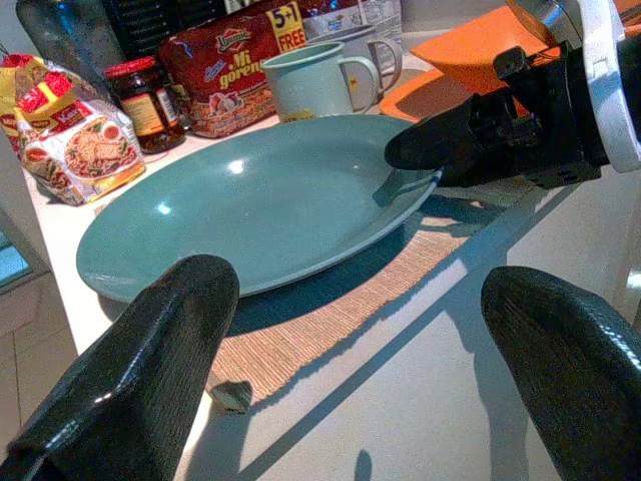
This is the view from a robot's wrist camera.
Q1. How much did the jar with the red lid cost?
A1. The photo cannot show that.

Q2. How distant is the woven placemat at pixel (332, 302) from the spot at (388, 255)? Round it.
A2. 4 cm

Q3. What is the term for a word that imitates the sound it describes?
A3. Such a word is called an onomatopoeia.

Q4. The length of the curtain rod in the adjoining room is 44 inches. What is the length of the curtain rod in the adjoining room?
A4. 44 inches.

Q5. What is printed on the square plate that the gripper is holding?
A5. The plate is not square but oval or round, and no print is visible on it.

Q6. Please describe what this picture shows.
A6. A black robotic gripper holds the edge of a teal plate above a woven mat on a white surface, with mugs, a jar, packaged food and orange items behind it.

